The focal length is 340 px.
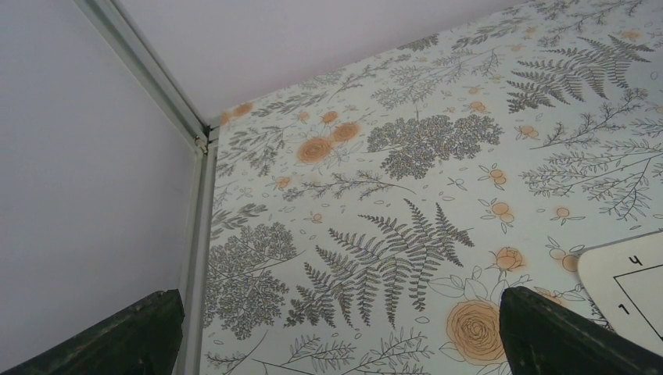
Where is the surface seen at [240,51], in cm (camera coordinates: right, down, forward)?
(-12.4, -18.0, 45.1)

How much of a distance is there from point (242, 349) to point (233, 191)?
0.566 ft

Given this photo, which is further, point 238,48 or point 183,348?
point 238,48

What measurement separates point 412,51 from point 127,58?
0.359 metres

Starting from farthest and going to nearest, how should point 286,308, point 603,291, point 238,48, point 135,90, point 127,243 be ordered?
1. point 238,48
2. point 135,90
3. point 127,243
4. point 286,308
5. point 603,291

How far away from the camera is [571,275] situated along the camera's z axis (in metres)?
0.223

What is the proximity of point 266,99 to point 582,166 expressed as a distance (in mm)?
374

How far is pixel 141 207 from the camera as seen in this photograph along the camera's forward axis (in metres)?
0.348

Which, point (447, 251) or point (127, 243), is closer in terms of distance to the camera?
point (447, 251)

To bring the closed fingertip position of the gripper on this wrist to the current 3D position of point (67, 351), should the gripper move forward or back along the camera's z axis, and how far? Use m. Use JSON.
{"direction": "back", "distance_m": 0.034}

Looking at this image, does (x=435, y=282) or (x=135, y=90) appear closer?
(x=435, y=282)

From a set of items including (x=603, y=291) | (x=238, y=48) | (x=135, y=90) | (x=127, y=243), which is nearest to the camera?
(x=603, y=291)

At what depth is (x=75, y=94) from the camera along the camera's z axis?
0.309 m

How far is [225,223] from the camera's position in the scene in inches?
13.56

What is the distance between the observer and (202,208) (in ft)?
1.289

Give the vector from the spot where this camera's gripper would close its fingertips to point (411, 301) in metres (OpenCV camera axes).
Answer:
(0.055, 0.048, 0.147)

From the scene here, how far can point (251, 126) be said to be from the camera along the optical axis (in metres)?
0.444

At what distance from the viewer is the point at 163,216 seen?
0.380 m

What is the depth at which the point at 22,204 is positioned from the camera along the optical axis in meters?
0.225

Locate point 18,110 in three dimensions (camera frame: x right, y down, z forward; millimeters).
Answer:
(-231, -56, 246)

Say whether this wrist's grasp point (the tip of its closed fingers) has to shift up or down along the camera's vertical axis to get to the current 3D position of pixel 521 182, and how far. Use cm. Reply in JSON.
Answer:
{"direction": "up", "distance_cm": 3.8}

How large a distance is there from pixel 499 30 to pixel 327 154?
280mm

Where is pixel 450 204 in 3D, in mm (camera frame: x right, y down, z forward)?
(99, 15, 285)

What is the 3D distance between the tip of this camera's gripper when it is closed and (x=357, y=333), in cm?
16.0

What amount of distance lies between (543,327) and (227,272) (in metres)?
0.274

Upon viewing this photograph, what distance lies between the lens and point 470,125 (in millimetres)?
337

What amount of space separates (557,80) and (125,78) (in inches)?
18.86
